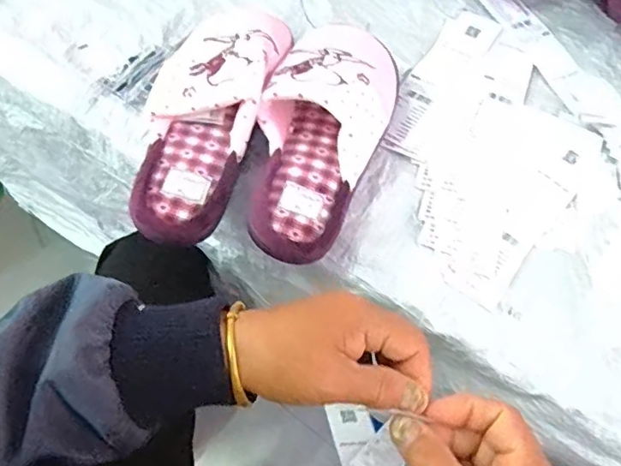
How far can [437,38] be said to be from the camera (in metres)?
0.540

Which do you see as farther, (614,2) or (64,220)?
(64,220)

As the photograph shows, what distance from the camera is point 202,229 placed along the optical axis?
407mm

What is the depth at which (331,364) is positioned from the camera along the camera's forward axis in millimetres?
293

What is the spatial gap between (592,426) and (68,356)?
1.193 feet

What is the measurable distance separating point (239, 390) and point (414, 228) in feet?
0.689

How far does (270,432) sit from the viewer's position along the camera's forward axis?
85.0cm

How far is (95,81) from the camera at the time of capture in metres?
0.486

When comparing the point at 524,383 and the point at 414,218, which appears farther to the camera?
the point at 414,218

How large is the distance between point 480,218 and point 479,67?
6.77 inches

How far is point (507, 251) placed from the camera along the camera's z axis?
1.420ft

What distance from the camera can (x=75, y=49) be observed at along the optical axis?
19.93 inches

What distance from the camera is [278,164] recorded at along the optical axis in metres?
0.426

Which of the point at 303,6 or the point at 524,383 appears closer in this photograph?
the point at 524,383

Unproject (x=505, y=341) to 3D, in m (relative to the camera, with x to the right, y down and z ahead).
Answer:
(0.151, 0.084, 0.404)

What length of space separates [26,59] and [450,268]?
1.426ft

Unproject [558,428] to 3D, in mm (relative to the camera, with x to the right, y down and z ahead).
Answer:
(192, 151, 405)

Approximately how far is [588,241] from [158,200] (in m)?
0.354

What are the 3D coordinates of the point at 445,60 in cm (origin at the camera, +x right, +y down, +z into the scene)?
(13.5, -17.3, 52.5)

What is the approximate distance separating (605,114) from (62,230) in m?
0.727

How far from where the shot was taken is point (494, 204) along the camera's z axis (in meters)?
0.451

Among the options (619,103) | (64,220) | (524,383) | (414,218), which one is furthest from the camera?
(64,220)

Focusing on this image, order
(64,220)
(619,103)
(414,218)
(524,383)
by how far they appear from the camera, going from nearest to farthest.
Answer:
(524,383) < (414,218) < (619,103) < (64,220)
